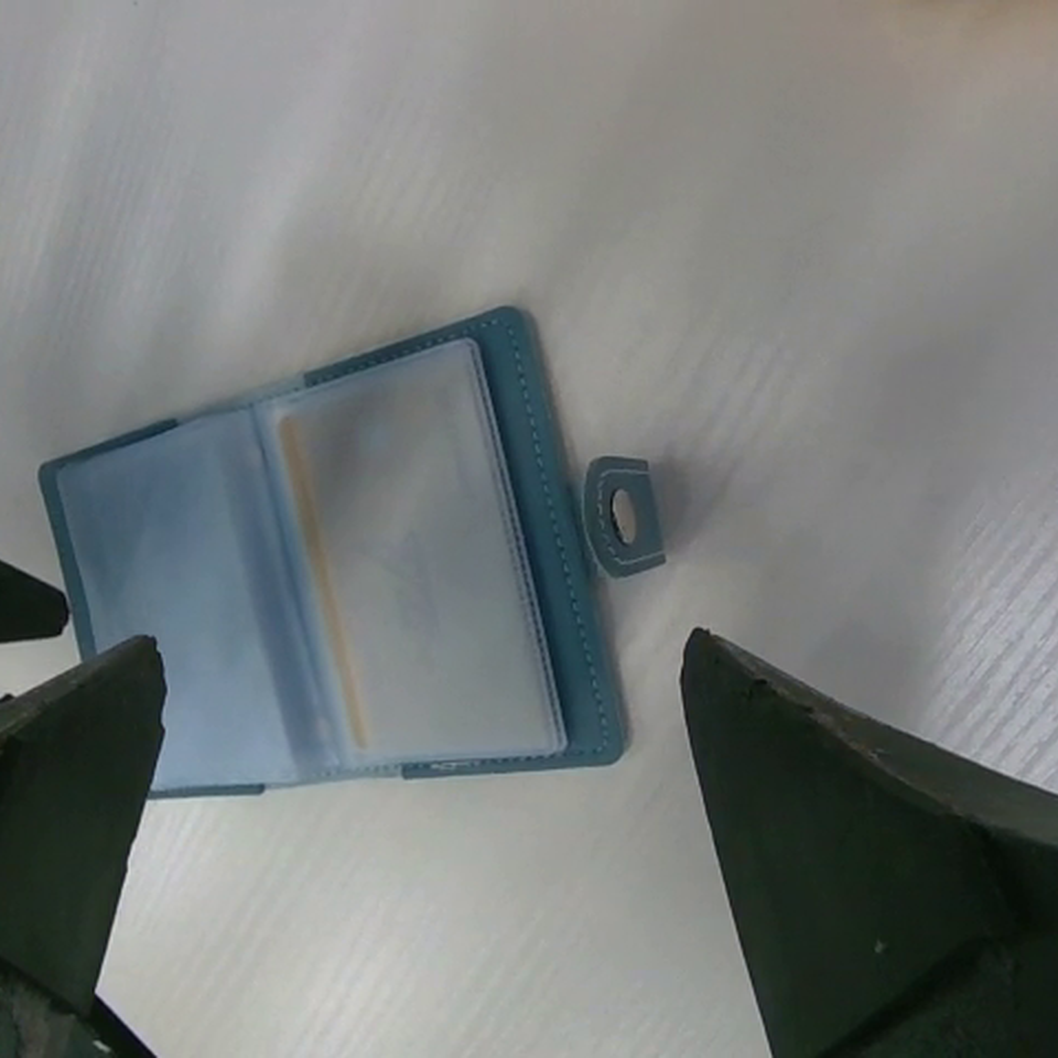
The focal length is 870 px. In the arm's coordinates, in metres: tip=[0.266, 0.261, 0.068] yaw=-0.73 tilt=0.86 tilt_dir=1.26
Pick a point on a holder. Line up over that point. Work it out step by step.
Holder: pixel (340, 574)
Spot straight below the gripper: (522, 605)
Gap right in the image ~ -0.047 m
Gap up in the image ~ 0.003 m
Image right, in the arm's axes = (cos(yaw), sin(yaw)) = (cos(-0.73), sin(-0.73)) = (0.745, -0.667)
Image up, in the arm's axes = (-sin(yaw), cos(yaw)) = (0.667, 0.745)
Move = gap right * image right + gap up * image up = -0.047 * (0.745, -0.667) + 0.003 * (0.667, 0.745) = (-0.033, 0.034) m
Goal = tip + move = (0.266, 0.261) + (-0.033, 0.034) = (0.233, 0.295) m
Length of the move = sqrt((-0.033)**2 + 0.034**2) = 0.047 m
Lined up to begin with (within 0.02 m)? 0.047 >= 0.02, so no
